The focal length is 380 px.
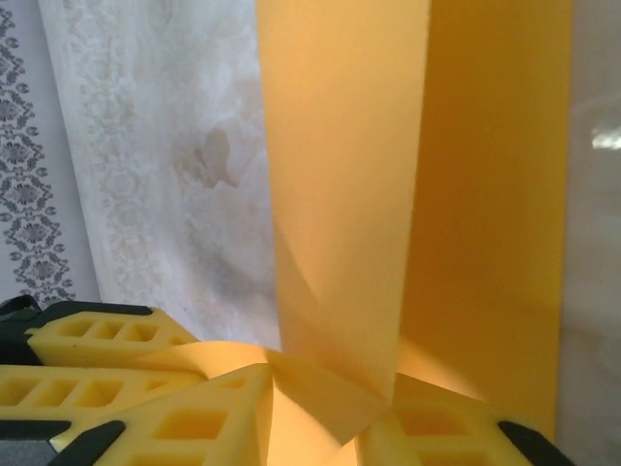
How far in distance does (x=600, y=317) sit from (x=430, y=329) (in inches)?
1.46

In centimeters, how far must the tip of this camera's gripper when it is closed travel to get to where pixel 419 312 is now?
3.2

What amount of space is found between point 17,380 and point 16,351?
13 millimetres

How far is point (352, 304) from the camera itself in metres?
0.079

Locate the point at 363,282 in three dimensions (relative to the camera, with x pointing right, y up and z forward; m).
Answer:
(0.010, -0.009, 0.075)

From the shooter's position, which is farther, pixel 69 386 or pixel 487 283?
pixel 69 386

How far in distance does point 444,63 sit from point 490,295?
5.0 cm

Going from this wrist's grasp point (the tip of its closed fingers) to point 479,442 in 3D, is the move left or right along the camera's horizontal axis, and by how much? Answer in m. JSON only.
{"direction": "right", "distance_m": 0.025}

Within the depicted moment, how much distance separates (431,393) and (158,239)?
24.6 centimetres

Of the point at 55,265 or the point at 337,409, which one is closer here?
the point at 337,409

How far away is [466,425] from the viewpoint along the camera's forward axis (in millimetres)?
63

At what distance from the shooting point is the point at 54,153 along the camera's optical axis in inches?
21.91

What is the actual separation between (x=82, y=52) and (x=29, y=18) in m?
0.265

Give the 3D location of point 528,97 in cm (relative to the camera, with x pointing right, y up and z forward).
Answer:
(3.9, 2.5, 6.8)

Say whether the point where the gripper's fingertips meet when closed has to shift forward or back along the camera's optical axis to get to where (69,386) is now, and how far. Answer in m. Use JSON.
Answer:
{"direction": "forward", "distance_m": 0.018}

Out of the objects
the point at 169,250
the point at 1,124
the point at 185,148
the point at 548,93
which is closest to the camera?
the point at 548,93

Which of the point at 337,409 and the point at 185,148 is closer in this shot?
the point at 337,409

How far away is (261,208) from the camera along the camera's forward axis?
15.2 cm

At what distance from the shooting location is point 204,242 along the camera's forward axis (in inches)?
8.18

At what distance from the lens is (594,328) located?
68 mm

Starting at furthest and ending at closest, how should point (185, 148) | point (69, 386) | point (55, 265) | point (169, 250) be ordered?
1. point (55, 265)
2. point (169, 250)
3. point (185, 148)
4. point (69, 386)

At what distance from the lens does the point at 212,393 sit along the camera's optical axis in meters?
0.073

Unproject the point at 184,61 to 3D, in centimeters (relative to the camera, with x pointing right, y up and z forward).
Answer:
(-6.1, 8.5, 18.3)

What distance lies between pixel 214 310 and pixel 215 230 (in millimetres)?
50

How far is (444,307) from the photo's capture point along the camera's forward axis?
0.091 m

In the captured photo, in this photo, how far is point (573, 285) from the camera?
0.226 feet

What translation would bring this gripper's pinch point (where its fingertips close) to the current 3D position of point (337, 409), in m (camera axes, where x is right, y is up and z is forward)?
(0.005, 0.001, -0.016)
